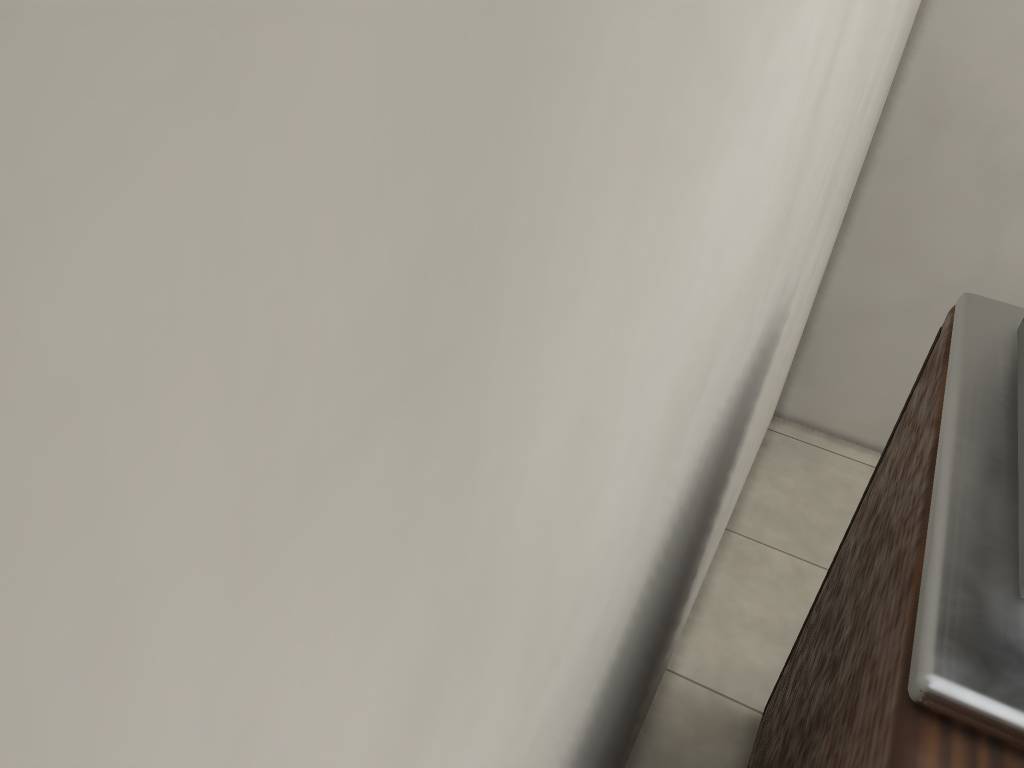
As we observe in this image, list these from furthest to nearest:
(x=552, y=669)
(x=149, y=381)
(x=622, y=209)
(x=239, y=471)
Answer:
(x=552, y=669) > (x=622, y=209) > (x=239, y=471) > (x=149, y=381)

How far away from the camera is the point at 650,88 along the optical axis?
295 mm

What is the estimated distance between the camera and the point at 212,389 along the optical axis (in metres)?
0.134

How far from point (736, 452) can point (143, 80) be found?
166.5 centimetres

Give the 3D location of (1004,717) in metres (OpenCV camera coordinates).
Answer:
(0.415, 0.281, 0.734)

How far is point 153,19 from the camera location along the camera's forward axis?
10.1 centimetres

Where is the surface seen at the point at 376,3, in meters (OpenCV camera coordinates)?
(-0.022, -0.061, 0.139)

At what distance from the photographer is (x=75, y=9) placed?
0.091 metres

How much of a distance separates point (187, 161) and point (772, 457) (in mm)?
3053

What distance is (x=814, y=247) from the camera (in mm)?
1707

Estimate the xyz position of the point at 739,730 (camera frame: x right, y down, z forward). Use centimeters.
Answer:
(54.9, 83.6, 210.0)

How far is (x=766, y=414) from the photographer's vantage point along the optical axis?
2520mm

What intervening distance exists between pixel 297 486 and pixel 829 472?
303.3 centimetres

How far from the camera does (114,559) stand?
12.7 cm

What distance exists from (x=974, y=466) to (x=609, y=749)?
0.654m

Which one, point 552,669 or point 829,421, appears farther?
point 829,421

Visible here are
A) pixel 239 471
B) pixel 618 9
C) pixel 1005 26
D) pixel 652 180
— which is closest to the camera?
pixel 239 471

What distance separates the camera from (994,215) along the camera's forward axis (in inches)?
101.26

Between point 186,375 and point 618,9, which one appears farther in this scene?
point 618,9

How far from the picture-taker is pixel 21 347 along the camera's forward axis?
100mm

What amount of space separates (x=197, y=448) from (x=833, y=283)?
298.3 centimetres

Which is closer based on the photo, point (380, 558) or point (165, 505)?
point (165, 505)

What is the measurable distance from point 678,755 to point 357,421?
2.076 metres
